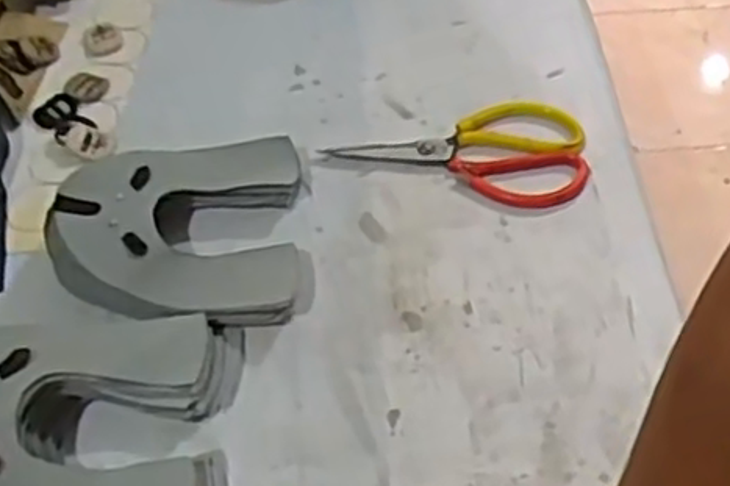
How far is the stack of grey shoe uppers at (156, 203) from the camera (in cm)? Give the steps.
Edge pixels: (46, 250), (298, 251)
Real size ≈ 18.2 cm
Apparent size = √((298 − 46)² + (251 − 250)²) = 252 px
Focal length ≈ 950 px
Distance from the camera = focal length × real size / apparent size = 950 × 18.2 / 252 = 68.6 cm
